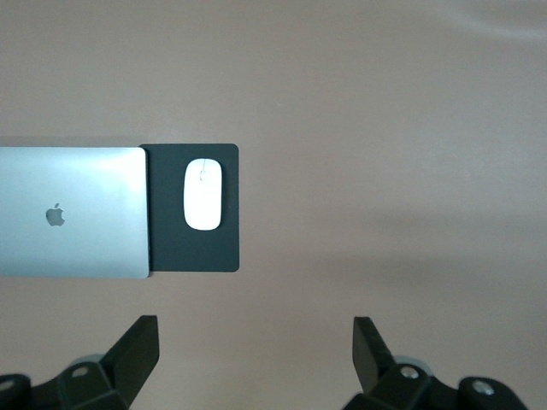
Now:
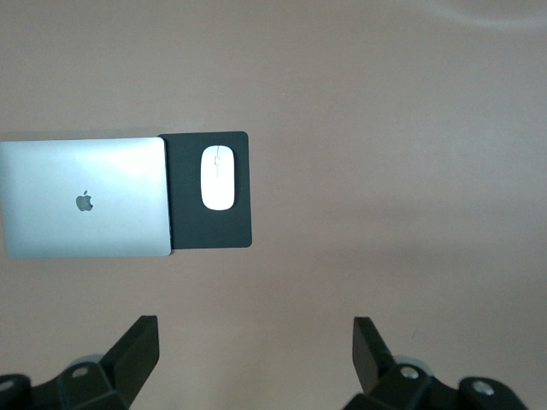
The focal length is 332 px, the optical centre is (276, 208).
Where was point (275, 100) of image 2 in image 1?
[270, 110]
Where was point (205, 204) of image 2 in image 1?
[188, 223]
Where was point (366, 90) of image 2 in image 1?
[370, 102]
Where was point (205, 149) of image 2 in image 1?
[190, 163]
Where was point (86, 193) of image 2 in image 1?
[58, 206]
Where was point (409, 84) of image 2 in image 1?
[419, 97]
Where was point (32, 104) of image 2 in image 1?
[1, 106]
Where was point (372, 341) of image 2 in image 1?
on the gripper
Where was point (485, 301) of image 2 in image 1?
[499, 342]
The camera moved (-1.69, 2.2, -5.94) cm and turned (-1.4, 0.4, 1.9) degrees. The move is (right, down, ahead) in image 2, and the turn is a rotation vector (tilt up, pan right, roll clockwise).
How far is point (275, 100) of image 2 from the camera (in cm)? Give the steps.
Same point in image 1: (270, 110)
Lens distortion: small
Corrected for the turn = (270, 110) rotated by (1.4, -0.4, -1.9) degrees = (264, 101)
Disparity in x = 264 - 275 = -11 px
Pixels from centre = 264 - 276 = -12 px
Depth = (focal length · move right - pixels from centre · move ahead) / disparity = (332 · (-1.69) - (-12) · (-5.94)) / (-11) = (-561.08 - 71.28) / (-11) = -632.36 / (-11) = 57.5 cm
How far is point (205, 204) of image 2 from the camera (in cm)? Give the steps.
Same point in image 1: (188, 223)
Lens distortion: small
Corrected for the turn = (188, 223) rotated by (1.4, -0.4, -1.9) degrees = (186, 218)
Disparity in x = 186 - 205 = -19 px
Pixels from centre = 186 - 276 = -90 px
Depth = (focal length · move right - pixels from centre · move ahead) / disparity = (332 · (-1.69) - (-90) · (-5.94)) / (-19) = (-561.08 - 534.6) / (-19) = -1095.68 / (-19) = 57.7 cm
